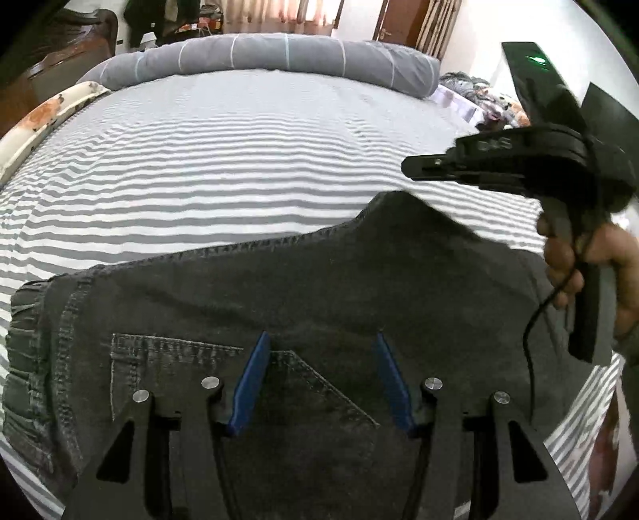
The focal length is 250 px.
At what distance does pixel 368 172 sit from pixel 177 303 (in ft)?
0.787

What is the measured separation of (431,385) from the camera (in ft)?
0.236

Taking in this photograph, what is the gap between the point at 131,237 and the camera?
15.3 centimetres

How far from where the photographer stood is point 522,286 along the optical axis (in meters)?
0.203

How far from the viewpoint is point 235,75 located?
52.0cm

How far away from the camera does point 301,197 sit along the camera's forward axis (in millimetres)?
214

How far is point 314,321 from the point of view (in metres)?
0.145

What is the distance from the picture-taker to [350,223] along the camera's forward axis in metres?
0.203

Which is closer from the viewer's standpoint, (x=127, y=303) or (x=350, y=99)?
(x=127, y=303)

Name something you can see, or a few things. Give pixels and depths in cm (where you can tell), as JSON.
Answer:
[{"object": "back pocket", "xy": [172, 368], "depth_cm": 10.9}, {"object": "rolled grey blanket", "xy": [280, 56]}, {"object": "grey-and-white striped bedsheet", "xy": [240, 160], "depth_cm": 23.5}]

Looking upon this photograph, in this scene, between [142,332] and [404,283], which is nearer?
[142,332]

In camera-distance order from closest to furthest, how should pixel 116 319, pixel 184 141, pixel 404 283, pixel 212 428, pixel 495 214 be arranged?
pixel 212 428, pixel 116 319, pixel 404 283, pixel 184 141, pixel 495 214

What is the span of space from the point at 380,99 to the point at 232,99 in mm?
419

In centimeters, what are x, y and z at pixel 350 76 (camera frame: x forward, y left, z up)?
(67.2, -10.2, 69.2)

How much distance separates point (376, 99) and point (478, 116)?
5.067 feet

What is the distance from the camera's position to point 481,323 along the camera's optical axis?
6.62 inches

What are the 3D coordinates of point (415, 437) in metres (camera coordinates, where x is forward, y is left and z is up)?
(0.061, -0.030, -0.053)

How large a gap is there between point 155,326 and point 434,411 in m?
0.149
